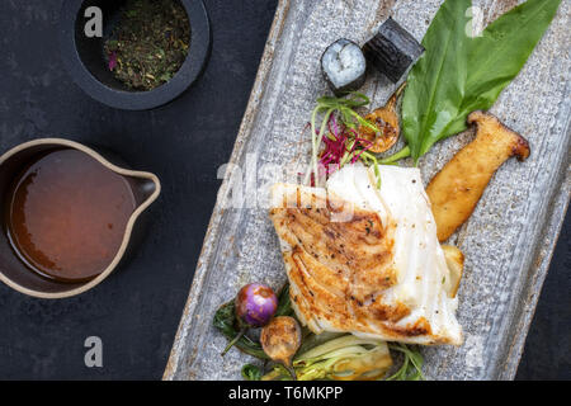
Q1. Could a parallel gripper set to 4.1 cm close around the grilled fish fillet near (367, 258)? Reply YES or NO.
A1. NO

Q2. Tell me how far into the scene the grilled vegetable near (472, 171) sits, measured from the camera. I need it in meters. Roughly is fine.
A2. Around 0.46 m

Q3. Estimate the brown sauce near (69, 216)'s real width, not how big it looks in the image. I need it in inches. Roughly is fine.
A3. Around 3 in

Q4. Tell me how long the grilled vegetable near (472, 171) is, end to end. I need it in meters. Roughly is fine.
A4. Around 0.08 m

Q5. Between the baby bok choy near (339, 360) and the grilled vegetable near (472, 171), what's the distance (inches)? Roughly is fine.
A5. Around 5 in

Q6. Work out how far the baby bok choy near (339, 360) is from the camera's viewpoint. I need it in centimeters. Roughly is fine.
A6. Around 45 cm

